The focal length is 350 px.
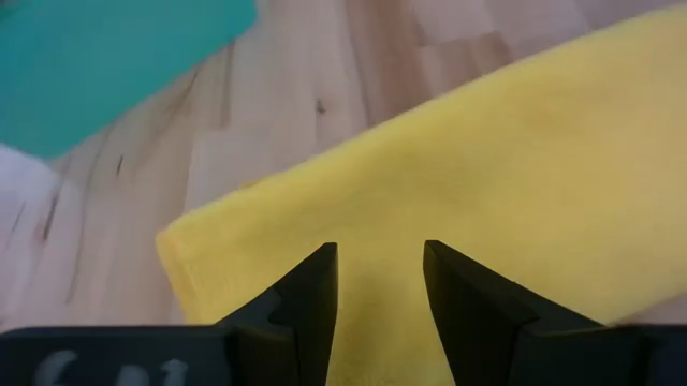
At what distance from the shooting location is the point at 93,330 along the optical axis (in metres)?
0.035

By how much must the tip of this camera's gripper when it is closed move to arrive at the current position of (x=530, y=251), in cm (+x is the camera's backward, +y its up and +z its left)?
(-1.4, -0.1, -5.5)

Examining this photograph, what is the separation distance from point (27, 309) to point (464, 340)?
19.6 cm

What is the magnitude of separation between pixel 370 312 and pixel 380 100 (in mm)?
108

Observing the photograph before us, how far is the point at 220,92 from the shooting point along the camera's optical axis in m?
0.209

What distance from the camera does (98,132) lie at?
0.213 meters

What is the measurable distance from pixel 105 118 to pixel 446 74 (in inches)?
8.05

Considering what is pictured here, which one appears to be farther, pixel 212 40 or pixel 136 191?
pixel 212 40

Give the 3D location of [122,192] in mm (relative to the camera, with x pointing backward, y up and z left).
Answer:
(-185, 2, 120)

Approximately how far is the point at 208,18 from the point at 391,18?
115 mm

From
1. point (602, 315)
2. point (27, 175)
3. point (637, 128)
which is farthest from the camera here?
point (27, 175)

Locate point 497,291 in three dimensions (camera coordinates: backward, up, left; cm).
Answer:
(-7.0, -1.9, -3.1)

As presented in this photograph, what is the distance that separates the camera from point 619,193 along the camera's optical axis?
0.125 meters

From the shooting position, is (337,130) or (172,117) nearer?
(337,130)

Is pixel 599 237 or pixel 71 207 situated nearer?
pixel 599 237

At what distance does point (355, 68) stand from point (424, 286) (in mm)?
128

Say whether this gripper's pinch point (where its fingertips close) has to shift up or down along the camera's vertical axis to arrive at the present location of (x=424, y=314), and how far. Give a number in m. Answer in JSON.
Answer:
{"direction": "down", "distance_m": 0.023}

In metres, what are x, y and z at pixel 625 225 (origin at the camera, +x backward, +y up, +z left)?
(-0.120, -0.010, -0.097)

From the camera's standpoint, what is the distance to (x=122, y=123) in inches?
8.38

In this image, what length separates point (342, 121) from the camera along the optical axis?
0.178 meters

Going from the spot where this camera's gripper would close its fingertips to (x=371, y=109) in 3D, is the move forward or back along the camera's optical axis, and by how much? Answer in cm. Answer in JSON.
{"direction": "forward", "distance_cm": 6.9}

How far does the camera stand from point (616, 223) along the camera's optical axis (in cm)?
12.1

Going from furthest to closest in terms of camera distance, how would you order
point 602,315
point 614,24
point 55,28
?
point 55,28
point 614,24
point 602,315

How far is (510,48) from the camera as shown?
7.11 inches

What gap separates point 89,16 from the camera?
246 mm

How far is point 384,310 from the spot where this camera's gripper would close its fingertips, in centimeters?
2.7

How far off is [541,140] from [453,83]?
5.7 centimetres
